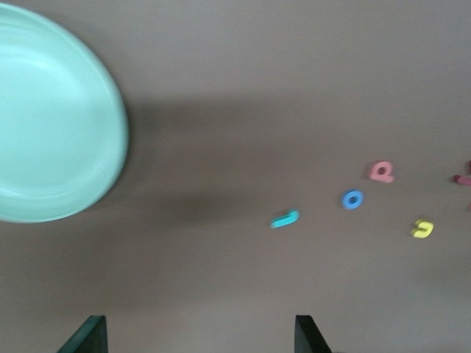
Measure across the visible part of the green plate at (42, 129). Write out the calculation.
Physical span ~ 19.3 cm
Edge pixels: (41, 16), (41, 221)
Apparent span = 221 - 16 = 205 px
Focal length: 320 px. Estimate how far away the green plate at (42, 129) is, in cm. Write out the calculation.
Distance from the camera = focal length * physical span / apparent span = 320 * 19.3 / 205 = 30.1 cm
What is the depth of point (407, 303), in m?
0.501
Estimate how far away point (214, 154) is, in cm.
35.9
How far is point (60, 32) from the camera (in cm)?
26.8
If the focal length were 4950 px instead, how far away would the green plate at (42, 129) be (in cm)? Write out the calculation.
Distance from the camera = focal length * physical span / apparent span = 4950 * 19.3 / 205 = 466.0 cm
